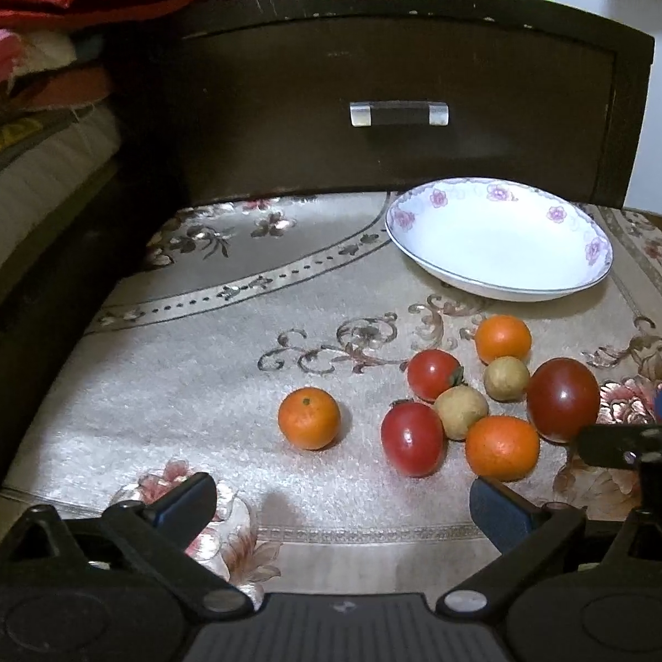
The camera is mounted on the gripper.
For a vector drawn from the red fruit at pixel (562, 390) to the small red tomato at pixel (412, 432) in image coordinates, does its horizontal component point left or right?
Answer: Left
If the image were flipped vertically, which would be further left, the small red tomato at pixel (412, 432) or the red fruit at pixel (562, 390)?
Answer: The small red tomato
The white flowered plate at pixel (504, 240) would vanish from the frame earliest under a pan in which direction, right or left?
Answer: Left
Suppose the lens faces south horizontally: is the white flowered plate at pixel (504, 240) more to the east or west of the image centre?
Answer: West
